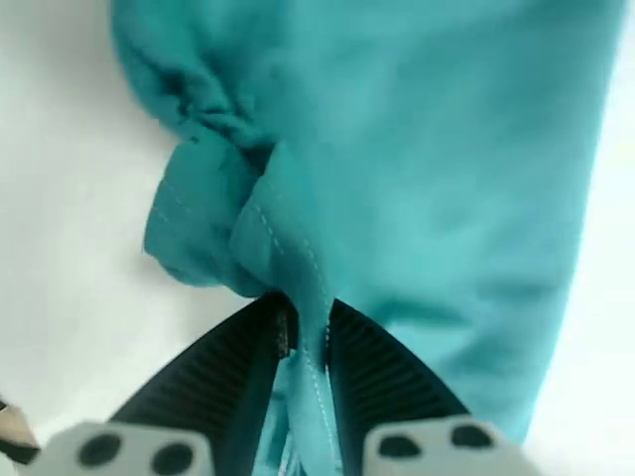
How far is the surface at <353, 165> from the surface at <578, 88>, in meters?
approx. 0.069 m

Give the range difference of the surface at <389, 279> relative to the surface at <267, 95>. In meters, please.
approx. 0.026 m

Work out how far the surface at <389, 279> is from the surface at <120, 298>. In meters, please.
approx. 0.106 m

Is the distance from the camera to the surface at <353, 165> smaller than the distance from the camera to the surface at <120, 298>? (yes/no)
yes

